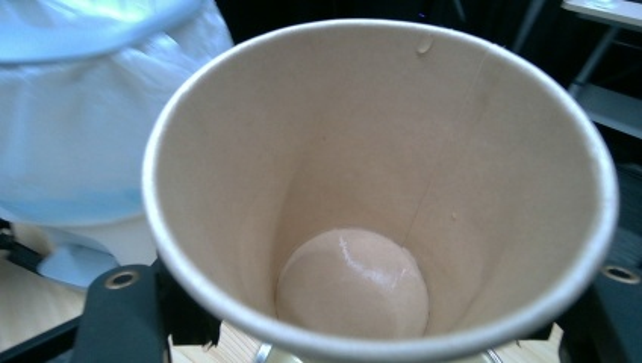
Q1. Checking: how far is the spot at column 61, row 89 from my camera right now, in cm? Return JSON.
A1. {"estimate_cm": 19.7}

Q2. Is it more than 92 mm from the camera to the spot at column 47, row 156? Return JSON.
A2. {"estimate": true}

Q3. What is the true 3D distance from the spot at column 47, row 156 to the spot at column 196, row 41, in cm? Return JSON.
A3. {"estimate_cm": 13.1}

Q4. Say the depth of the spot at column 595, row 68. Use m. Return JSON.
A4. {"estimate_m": 1.488}

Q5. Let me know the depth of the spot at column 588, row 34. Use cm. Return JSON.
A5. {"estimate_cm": 154.0}

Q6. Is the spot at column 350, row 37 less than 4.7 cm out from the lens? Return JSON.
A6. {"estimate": false}

